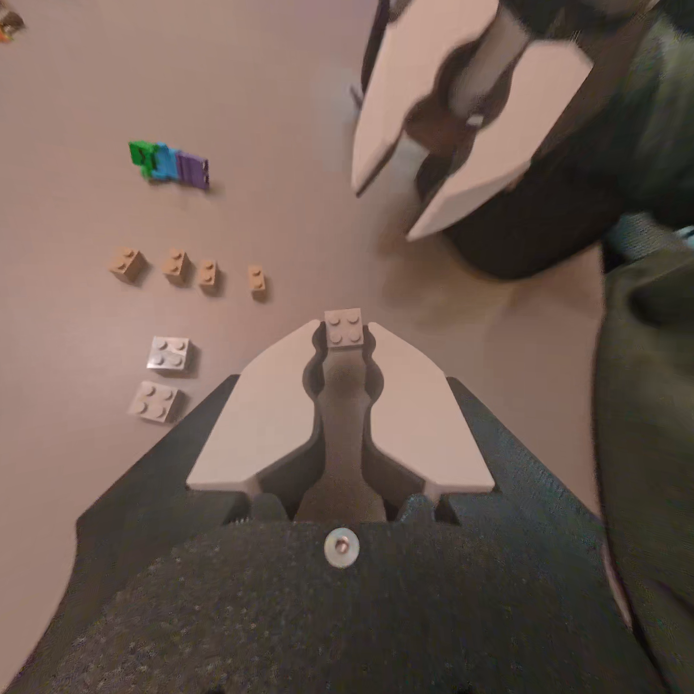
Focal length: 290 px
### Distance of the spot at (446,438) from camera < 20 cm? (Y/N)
Y.

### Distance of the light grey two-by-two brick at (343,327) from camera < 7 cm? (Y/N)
N.

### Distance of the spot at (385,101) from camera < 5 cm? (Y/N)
N.

